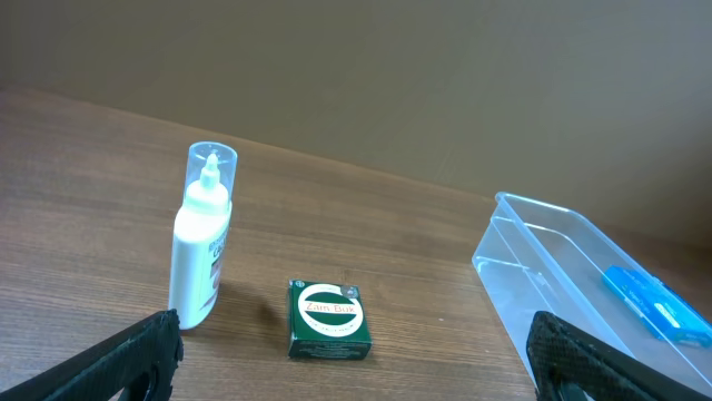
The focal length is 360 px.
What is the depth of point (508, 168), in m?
0.666
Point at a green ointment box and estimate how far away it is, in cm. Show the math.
Position in the image: (329, 335)
Endpoints: (288, 319), (365, 319)
Span in pixels = 365 - 288 = 77 px
Real span ≈ 6.3 cm
Distance from the camera = focal length × real span / span in pixels = 360 × 6.3 / 77 = 29.5 cm
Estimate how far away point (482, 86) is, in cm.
58.4
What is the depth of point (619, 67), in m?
0.580
